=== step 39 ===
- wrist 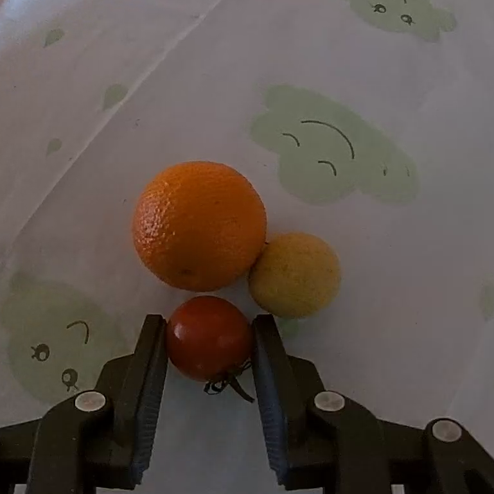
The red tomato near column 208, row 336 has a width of 24mm.
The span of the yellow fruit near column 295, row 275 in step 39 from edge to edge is 25mm.
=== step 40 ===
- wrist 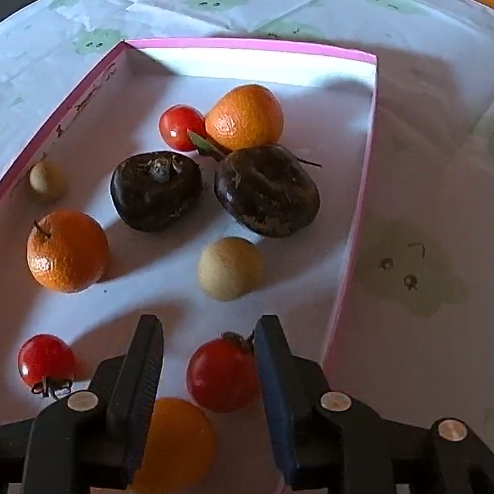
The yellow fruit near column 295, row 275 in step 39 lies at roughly 109mm from the camera.
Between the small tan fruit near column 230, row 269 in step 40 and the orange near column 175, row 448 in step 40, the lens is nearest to the orange.
